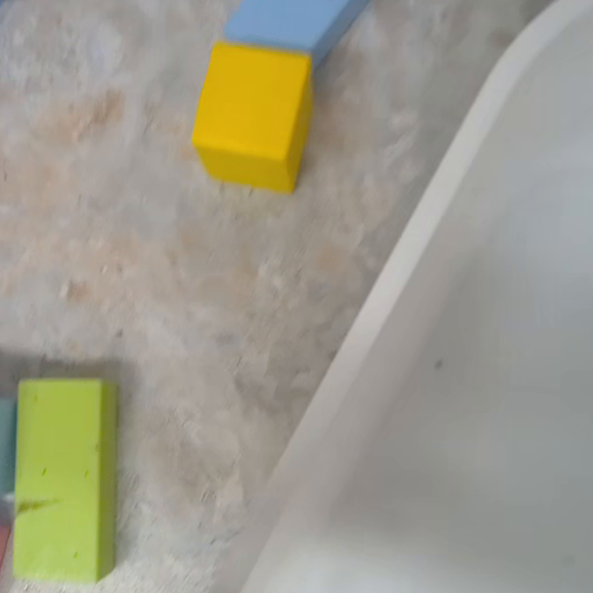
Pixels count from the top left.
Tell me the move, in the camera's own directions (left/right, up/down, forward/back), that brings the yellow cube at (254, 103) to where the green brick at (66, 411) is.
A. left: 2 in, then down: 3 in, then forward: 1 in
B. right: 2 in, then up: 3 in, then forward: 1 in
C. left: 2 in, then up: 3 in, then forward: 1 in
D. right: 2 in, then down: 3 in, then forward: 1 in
A
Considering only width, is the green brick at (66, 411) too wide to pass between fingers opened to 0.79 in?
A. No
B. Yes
B
